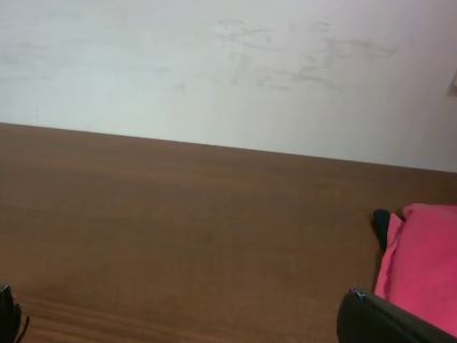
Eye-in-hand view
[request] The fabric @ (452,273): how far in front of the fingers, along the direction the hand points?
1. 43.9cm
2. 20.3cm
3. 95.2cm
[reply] 2
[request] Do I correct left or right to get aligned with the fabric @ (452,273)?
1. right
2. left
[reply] 1
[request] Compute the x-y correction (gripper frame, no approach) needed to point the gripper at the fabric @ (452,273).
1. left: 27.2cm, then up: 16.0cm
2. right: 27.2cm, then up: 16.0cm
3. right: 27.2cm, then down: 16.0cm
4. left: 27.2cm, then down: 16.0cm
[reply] 3
